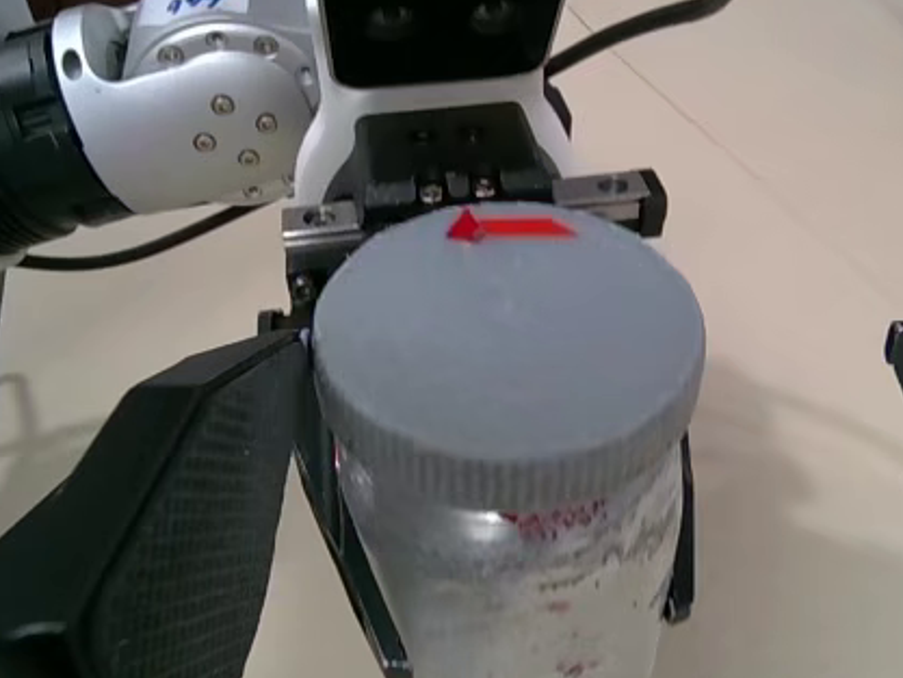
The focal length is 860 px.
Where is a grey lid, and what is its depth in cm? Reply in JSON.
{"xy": [501, 371], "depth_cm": 9.2}
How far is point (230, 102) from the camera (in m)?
0.207
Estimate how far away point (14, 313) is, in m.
0.382
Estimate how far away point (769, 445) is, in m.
0.344
